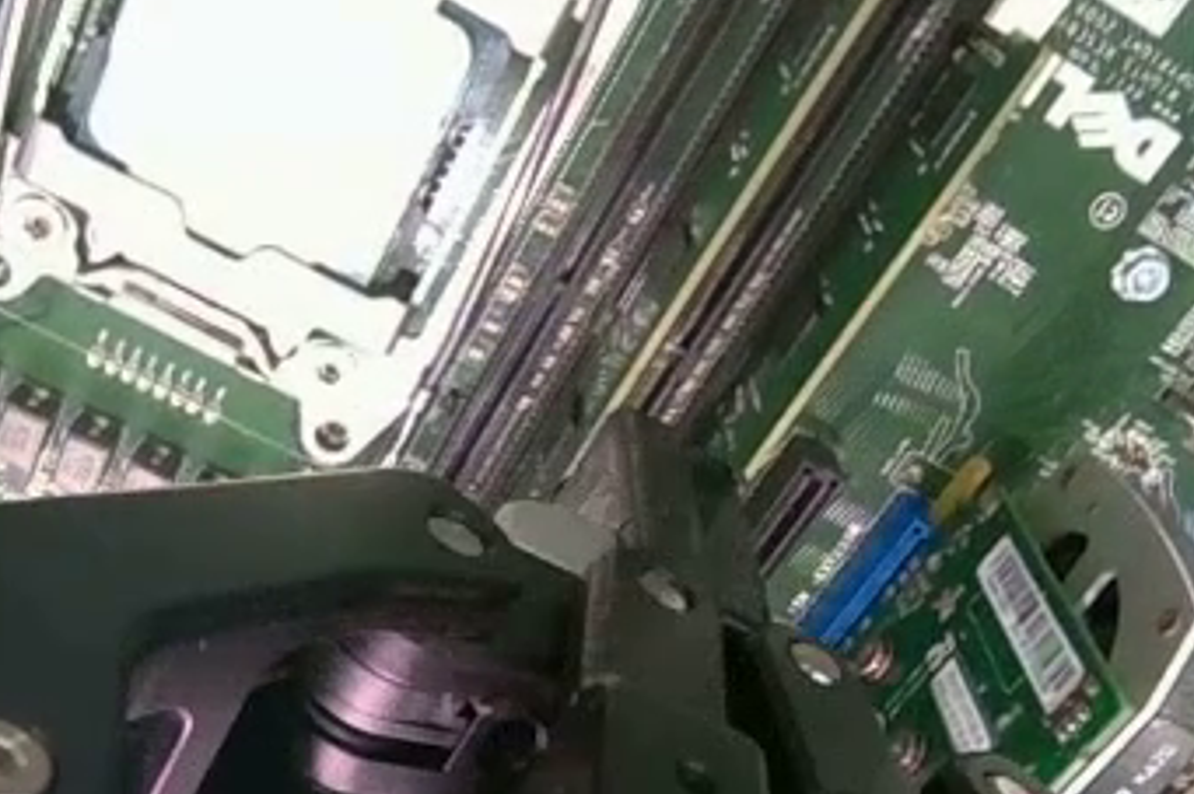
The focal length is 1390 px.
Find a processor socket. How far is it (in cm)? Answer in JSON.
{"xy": [302, 54], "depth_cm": 18.4}
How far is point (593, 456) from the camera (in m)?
0.168
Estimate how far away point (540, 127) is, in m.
0.192
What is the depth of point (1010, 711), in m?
0.175
